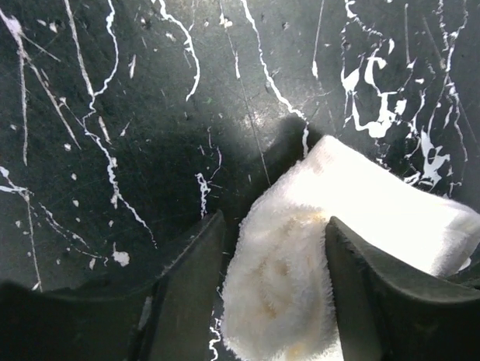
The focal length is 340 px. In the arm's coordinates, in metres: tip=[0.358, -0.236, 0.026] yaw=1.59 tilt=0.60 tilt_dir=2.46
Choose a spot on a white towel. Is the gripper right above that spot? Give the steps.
White towel: pixel (287, 275)
Spot straight below the gripper: (272, 219)
Gap right in the picture ≈ -0.005 m, after correcting for the viewing angle (in raw pixels, the point is right of the landing spot)
Gap up in the picture ≈ -0.010 m
Picture right, in the arm's axes = (cos(yaw), sin(yaw)) = (cos(1.59), sin(1.59)) = (-0.019, 1.000)
Picture up, in the arm's axes = (-sin(yaw), cos(yaw)) = (-1.000, -0.019)
Move = gap right * picture right + gap up * picture up = -0.005 * (-0.019, 1.000) + (-0.010) * (-1.000, -0.019) = (0.010, -0.005) m
New position = tip + move = (0.358, -0.236) + (0.010, -0.005) = (0.368, -0.241) m
Distance to move = sqrt(0.010^2 + (-0.005)^2) = 0.011 m
Lined up (within 0.02 m)? 0.011 < 0.02, so yes
